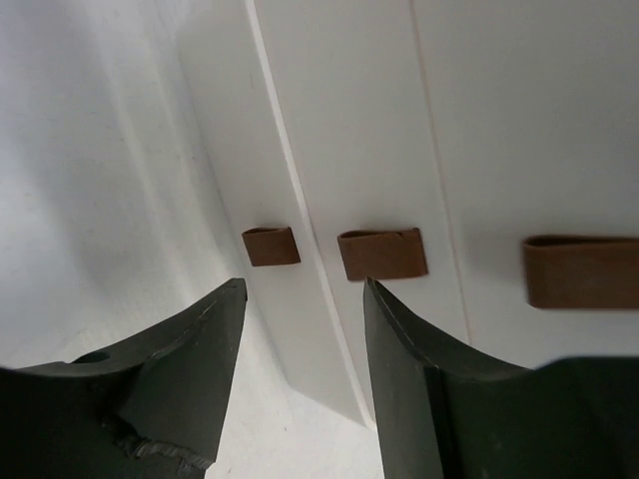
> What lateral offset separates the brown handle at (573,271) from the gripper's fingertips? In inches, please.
3.1 inches to the right
